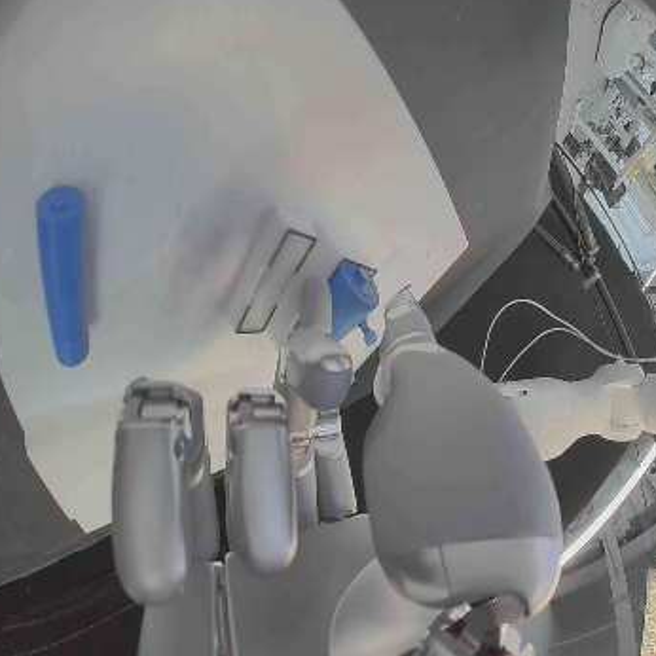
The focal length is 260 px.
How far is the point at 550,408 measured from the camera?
299mm

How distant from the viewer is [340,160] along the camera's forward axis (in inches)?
4.44

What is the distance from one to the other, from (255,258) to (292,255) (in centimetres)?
1.8

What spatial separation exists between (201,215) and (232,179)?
16 mm

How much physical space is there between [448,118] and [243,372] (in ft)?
0.644

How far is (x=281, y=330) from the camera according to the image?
0.160 metres

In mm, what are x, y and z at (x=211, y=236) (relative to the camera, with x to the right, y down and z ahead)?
(-49, -32, 101)

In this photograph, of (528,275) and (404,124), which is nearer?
(404,124)

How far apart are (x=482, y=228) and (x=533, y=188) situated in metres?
0.138

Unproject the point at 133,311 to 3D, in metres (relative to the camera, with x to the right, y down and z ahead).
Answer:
(-0.087, -0.008, 0.098)

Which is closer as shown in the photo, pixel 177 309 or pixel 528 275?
pixel 177 309

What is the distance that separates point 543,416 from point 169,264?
464 mm

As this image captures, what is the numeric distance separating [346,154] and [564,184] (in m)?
0.656

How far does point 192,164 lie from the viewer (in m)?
0.077

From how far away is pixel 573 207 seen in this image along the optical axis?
16.51 inches

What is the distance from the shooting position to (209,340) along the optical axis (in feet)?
0.471

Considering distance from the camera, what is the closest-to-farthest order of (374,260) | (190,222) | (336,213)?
(190,222) < (336,213) < (374,260)

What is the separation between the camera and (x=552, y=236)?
1.667 feet

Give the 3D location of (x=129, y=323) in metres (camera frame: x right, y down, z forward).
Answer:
(-0.091, -0.004, 0.099)

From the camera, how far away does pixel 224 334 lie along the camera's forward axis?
149 mm

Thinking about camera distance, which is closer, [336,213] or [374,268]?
[336,213]

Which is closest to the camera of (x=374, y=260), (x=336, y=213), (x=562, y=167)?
(x=336, y=213)

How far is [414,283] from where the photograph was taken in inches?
10.72
